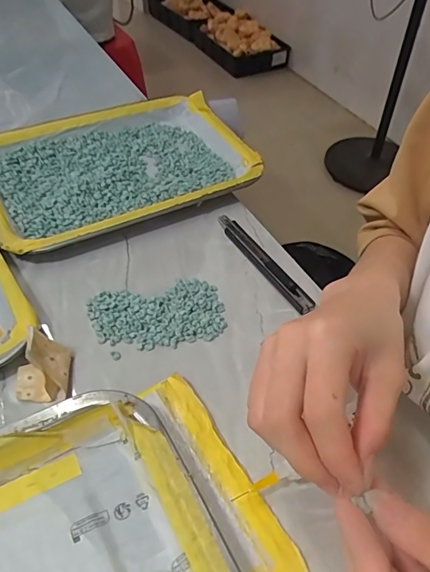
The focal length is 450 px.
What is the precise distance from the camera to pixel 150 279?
393 mm

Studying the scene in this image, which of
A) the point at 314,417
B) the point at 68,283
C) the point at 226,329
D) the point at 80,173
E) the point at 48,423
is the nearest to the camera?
the point at 314,417

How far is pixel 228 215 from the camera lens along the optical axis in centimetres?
45.0

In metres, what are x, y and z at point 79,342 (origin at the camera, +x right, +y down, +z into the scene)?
(-0.103, 0.044, 0.347)

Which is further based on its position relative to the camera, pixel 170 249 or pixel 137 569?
pixel 170 249

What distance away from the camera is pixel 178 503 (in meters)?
0.242

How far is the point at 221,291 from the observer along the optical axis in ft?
1.254

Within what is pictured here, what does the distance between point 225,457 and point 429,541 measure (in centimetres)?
13.3

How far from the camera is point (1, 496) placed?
10.39 inches

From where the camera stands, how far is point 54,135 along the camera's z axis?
53.4 centimetres

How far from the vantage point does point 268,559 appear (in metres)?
0.239

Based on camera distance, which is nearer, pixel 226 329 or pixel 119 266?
pixel 226 329

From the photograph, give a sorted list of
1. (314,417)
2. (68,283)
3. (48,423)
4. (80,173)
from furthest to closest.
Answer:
(80,173) > (68,283) > (48,423) > (314,417)

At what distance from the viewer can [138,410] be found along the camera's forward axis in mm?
282

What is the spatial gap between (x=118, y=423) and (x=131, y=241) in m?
0.195

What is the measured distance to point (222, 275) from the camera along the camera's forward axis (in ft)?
1.292

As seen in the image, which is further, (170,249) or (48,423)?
(170,249)

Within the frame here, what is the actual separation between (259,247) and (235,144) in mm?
158

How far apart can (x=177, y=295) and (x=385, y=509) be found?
0.234 meters

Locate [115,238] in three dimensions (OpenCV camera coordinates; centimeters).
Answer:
(-9.0, -4.3, 42.5)

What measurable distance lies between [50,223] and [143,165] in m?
0.132

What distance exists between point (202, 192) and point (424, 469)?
0.307 meters

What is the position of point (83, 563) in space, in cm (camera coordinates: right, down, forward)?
(-7.2, 15.1, 23.6)
